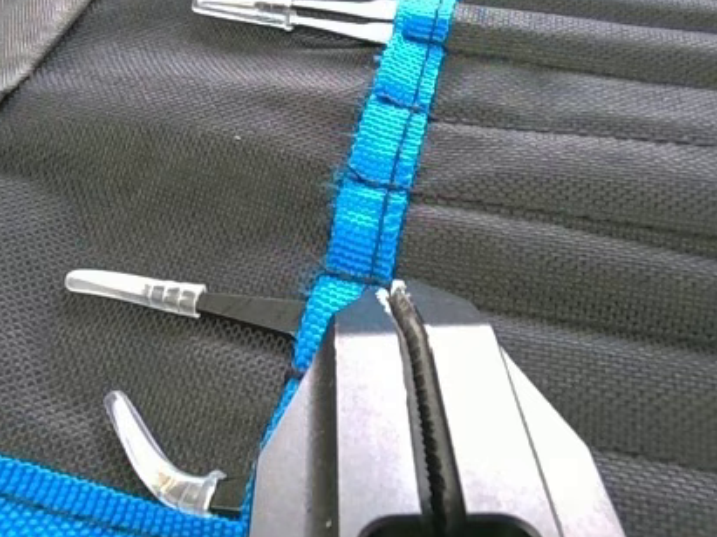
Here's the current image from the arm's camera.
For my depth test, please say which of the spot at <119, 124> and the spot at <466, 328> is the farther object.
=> The spot at <119, 124>.
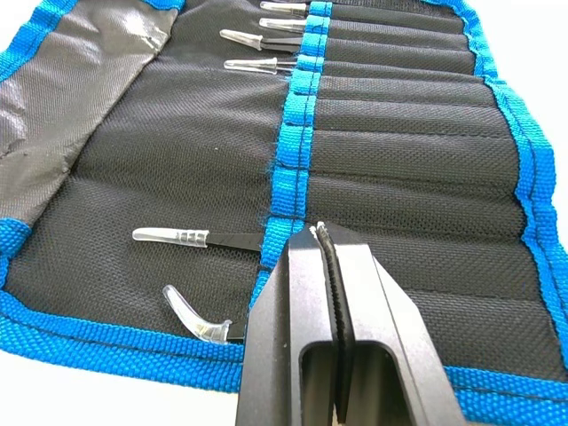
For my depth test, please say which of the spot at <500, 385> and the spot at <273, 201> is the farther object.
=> The spot at <273, 201>.
